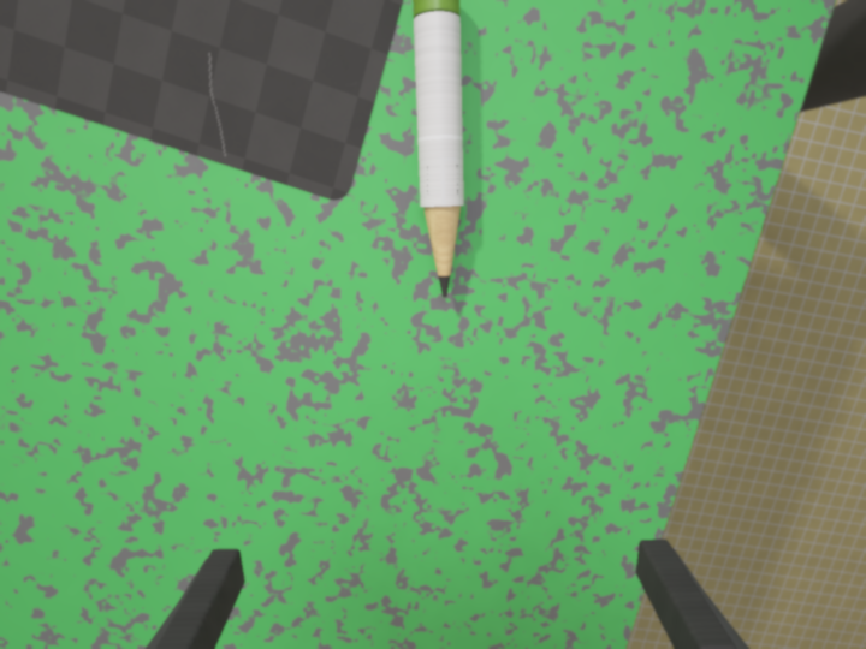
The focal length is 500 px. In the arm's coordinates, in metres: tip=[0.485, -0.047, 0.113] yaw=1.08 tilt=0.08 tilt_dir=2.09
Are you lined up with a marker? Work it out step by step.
Marker: at (439, 125)
Going straight down, the gripper lands at: (425, 384)
Error right in the picture ~ 0.008 m
Error up in the picture ~ 0.117 m
Picture right, in the arm's axes = (cos(yaw), sin(yaw)) = (cos(1.08), sin(1.08)) = (0.471, 0.882)
Picture up, in the arm's axes = (-sin(yaw), cos(yaw)) = (-0.882, 0.471)
Move = error right * picture right + error up * picture up = 0.008 * (0.471, 0.882) + 0.117 * (-0.882, 0.471) = (-0.099, 0.062) m
New position = tip + move = (0.485, -0.047) + (-0.099, 0.062) = (0.386, 0.015) m
Distance to move = sqrt((-0.099)**2 + 0.062**2) = 0.117 m
Lined up (within 0.02 m)? 0.117 >= 0.02, so no
